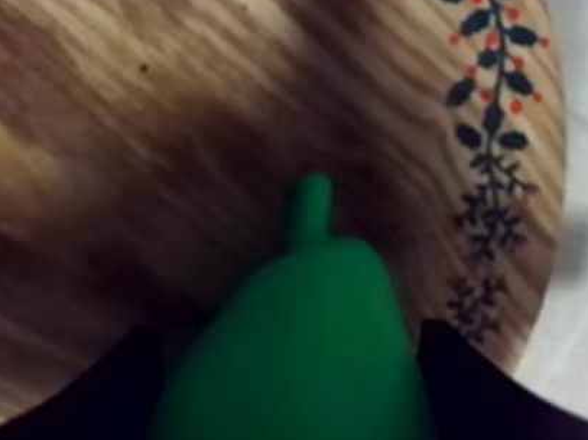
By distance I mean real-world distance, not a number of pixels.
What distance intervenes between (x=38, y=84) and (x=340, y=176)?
0.069m

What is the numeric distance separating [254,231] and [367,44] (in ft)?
0.158

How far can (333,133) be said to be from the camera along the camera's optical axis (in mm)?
119

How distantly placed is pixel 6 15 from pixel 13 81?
0.047 feet

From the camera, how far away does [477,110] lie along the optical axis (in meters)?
0.117

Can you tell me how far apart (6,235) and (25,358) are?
0.035m

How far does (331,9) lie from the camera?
10.8 centimetres

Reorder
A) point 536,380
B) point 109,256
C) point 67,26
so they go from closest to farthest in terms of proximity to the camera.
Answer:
point 67,26, point 109,256, point 536,380

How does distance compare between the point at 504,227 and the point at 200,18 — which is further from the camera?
the point at 504,227

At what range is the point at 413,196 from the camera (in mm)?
124

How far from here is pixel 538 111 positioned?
0.118m

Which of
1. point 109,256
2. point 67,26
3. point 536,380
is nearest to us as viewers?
point 67,26

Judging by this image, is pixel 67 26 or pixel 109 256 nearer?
pixel 67 26

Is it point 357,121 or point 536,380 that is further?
point 536,380

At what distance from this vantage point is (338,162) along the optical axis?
0.121 metres

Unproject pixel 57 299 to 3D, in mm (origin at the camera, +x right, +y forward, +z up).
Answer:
(-57, 126, -19)

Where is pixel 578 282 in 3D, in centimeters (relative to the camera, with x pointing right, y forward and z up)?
(8.2, 14.6, -1.8)

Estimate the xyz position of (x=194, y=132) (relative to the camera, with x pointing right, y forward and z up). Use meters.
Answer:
(-0.021, 0.116, 0.018)

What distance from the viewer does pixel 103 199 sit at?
11.9 cm

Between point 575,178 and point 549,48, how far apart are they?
3.8 cm

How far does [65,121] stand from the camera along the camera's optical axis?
4.38 inches

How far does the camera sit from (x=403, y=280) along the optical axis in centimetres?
13.2
